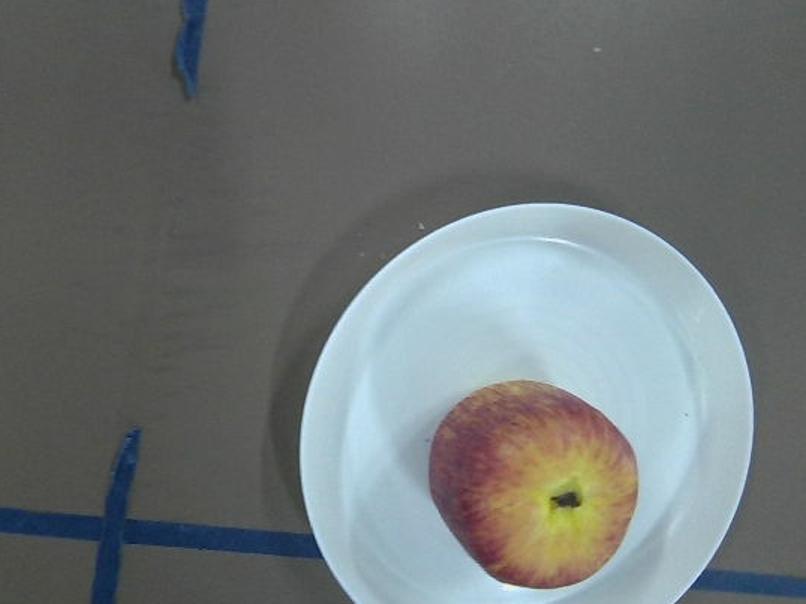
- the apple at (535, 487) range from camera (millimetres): 219
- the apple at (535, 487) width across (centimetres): 7.1
